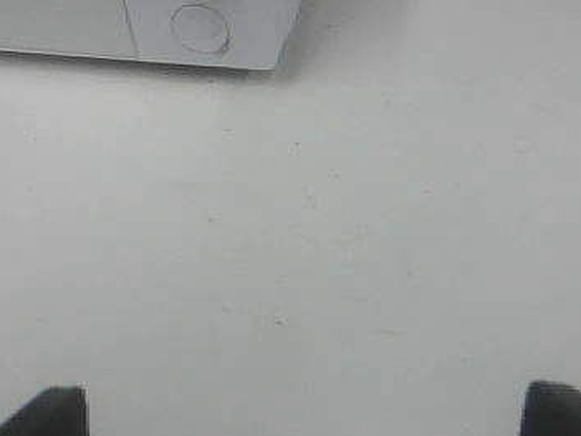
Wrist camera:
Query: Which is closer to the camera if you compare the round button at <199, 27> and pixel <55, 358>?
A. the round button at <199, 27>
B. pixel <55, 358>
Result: B
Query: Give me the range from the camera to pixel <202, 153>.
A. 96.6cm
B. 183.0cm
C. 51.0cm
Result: C
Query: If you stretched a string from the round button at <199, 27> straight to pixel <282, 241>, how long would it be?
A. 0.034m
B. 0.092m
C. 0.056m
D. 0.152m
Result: D
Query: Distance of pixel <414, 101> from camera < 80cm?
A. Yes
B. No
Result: A
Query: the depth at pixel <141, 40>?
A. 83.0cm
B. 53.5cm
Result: B
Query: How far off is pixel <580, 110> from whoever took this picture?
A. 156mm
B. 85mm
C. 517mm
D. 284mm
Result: C
